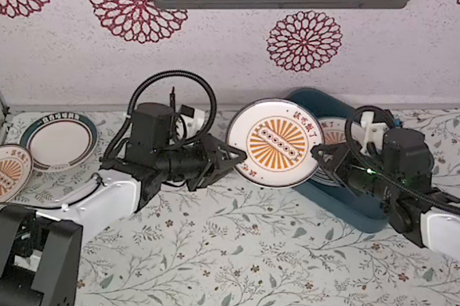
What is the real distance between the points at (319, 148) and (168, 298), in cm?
38.9
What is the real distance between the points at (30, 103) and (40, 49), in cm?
18.6
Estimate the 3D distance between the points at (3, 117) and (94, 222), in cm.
78.4
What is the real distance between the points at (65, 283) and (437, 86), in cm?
105.8
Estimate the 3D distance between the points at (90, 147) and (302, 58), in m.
0.533
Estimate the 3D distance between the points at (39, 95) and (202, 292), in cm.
66.1
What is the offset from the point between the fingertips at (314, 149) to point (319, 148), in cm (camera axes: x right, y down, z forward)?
0.7, -0.1, -1.4
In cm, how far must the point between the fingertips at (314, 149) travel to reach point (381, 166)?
17.4
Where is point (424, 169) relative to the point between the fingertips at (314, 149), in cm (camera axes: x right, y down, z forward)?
11.9, 3.2, -19.4
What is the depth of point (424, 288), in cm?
94.6
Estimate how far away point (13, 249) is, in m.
0.532
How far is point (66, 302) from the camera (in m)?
0.546
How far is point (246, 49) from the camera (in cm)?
116.8
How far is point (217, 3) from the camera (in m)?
0.946
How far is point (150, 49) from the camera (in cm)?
116.6
